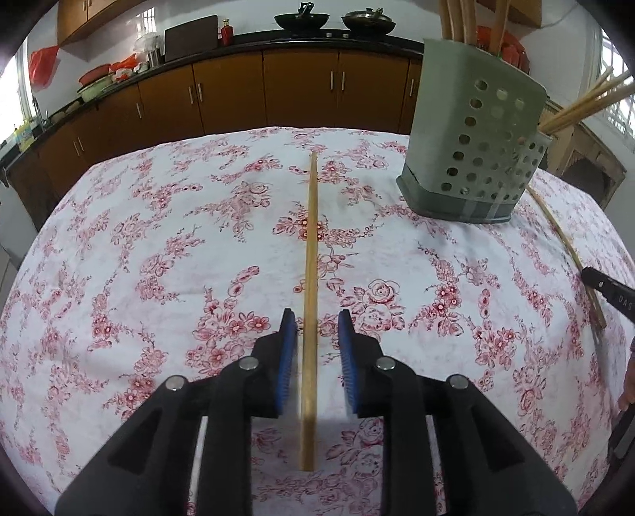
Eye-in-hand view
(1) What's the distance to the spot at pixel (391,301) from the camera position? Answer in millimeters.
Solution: It's roughly 140 mm from the lens.
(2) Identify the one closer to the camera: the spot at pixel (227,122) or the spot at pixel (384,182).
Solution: The spot at pixel (384,182) is in front.
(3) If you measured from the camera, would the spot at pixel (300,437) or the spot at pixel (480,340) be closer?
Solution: The spot at pixel (300,437) sits closer.
